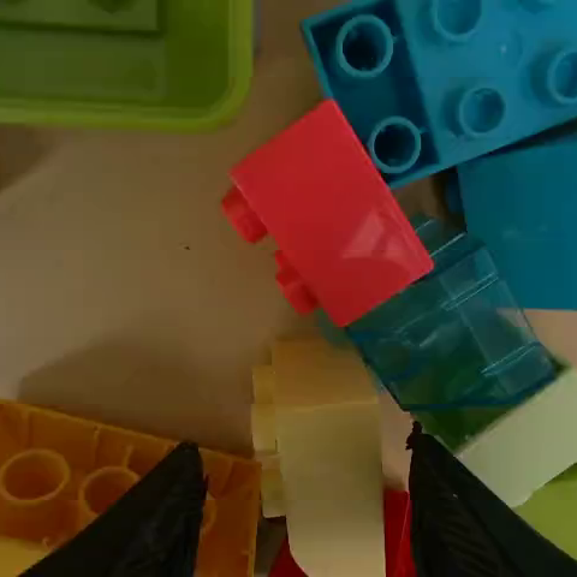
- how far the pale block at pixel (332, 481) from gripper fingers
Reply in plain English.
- Distance from the claw tips to the pale block at pixel (332, 481) is estimated at 9 mm.
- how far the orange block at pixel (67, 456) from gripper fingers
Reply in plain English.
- Distance from the claw tips to the orange block at pixel (67, 456) is estimated at 58 mm.
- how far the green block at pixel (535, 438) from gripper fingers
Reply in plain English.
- Distance from the claw tips to the green block at pixel (535, 438) is estimated at 45 mm.
